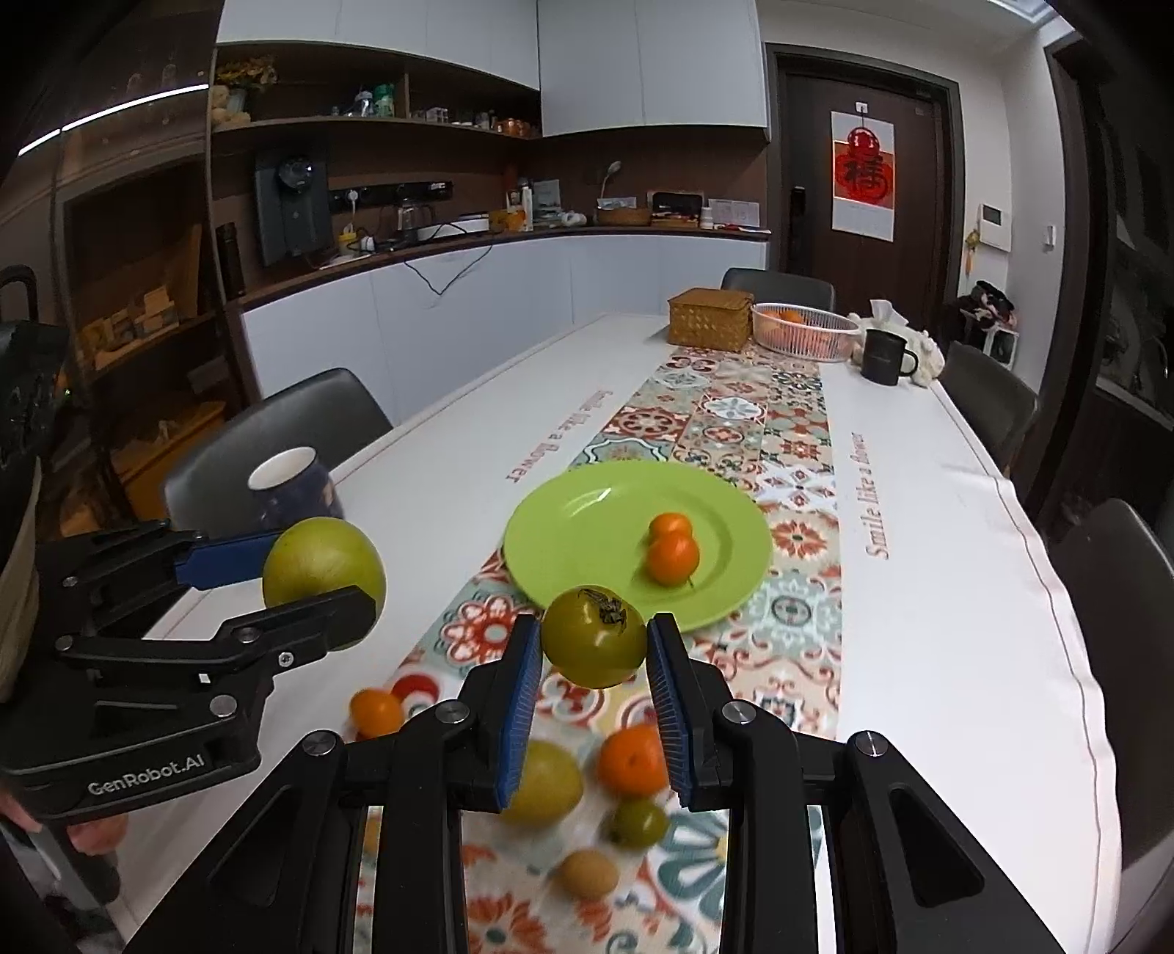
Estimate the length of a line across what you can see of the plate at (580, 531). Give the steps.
Physical size ≈ 21.8 cm
Edge pixels: (510, 518), (769, 561)
Size in pixels = √((769 − 510)² + (561 − 518)²) = 263 px
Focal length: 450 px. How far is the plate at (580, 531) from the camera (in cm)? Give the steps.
Depth = focal length × physical size ÷ size in pixels = 450 × 21.8 ÷ 263 = 37.3 cm
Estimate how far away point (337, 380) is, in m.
0.58
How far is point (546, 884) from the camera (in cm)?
16.8
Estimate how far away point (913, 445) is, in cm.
52.8
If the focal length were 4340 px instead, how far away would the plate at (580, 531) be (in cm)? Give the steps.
Depth = focal length × physical size ÷ size in pixels = 4340 × 21.8 ÷ 263 = 359.7 cm
